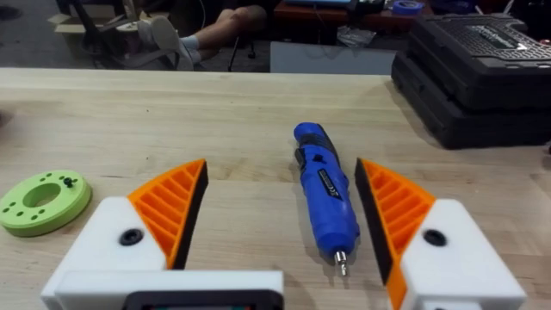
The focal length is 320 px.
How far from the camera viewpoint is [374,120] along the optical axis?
1.695 ft

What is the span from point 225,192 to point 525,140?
432 mm

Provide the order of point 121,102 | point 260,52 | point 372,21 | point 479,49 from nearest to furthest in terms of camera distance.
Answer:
1. point 479,49
2. point 121,102
3. point 372,21
4. point 260,52

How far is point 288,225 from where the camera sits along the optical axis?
355 millimetres

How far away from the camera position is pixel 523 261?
320mm

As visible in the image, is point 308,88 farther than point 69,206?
Yes

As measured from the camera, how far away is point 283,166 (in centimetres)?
43.0

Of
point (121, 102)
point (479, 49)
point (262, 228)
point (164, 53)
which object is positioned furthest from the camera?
point (164, 53)

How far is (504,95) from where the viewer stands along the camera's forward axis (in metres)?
0.402

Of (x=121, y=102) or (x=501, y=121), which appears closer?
(x=501, y=121)

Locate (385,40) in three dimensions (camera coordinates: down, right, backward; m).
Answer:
(-0.496, 0.474, -1.411)

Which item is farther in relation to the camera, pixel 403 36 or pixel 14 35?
pixel 14 35

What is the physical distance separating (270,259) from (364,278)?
9.4 centimetres

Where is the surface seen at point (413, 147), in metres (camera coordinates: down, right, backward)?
(-0.004, 0.197, -0.463)

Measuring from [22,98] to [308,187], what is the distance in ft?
1.841

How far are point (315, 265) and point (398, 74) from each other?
0.409 meters

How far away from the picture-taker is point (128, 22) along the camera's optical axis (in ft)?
5.064

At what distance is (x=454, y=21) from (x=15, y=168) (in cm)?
69.5

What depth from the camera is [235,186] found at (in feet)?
1.318

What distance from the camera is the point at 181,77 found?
0.634m

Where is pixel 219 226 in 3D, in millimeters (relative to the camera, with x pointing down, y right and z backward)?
(85, -68, -354)

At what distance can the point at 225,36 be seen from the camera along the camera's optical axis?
1.874 meters

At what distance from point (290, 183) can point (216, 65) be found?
2.187 m
